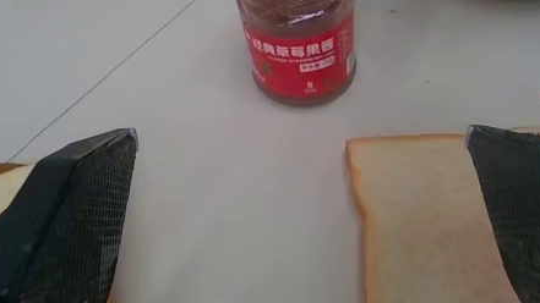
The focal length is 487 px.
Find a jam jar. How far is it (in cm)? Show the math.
Location: (300, 30)
Opposite edges: (241, 17), (354, 13)
Span in pixels = √((354 − 241)² + (17 − 13)²) = 113 px
Physical span ≈ 5.2 cm
Depth = focal length × physical span ÷ span in pixels = 487 × 5.2 ÷ 113 = 22.4 cm
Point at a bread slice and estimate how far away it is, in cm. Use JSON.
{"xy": [441, 256], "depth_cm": 18.4}
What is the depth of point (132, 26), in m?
0.33
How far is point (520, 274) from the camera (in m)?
0.08
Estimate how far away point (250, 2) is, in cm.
21.3
